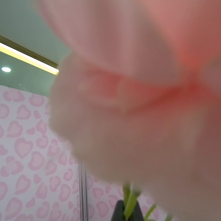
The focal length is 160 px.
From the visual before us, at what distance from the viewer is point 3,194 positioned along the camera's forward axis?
0.586 m

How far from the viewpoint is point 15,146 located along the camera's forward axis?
65.0cm

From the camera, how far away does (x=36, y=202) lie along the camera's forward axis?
2.189ft

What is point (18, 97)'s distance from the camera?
0.691 metres

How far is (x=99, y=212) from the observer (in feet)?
2.653

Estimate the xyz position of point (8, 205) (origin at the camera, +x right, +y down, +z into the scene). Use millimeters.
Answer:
(-349, 310, 591)

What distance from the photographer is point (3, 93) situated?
0.646 metres

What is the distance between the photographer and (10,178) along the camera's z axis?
612mm

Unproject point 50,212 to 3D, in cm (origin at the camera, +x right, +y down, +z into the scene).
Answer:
(-25.2, 40.9, 70.4)

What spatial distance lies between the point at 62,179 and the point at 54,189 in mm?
56

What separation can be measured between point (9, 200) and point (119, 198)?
44.3 cm

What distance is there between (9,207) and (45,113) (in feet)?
1.176

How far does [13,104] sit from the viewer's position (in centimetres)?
66.9

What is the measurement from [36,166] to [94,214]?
37.9 cm

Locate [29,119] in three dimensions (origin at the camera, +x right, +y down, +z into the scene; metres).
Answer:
(-0.331, 0.038, 0.710)

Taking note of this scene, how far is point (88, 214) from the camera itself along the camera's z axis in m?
0.837
